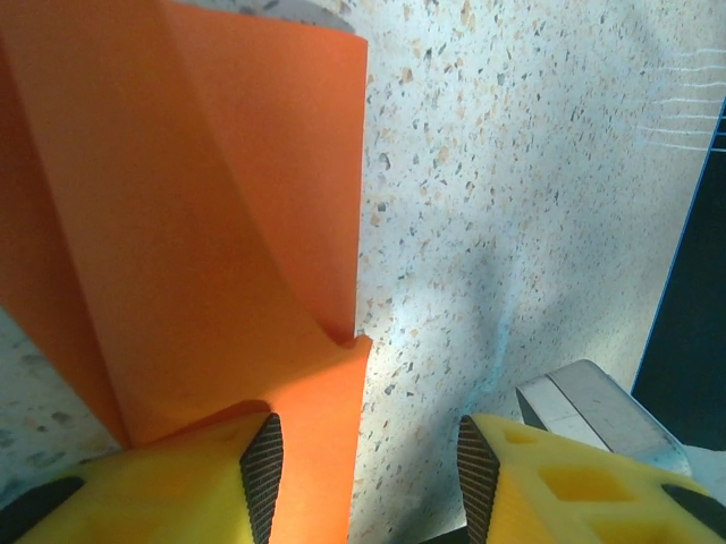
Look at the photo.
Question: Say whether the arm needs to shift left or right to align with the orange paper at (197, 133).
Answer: Going by the photo, left.

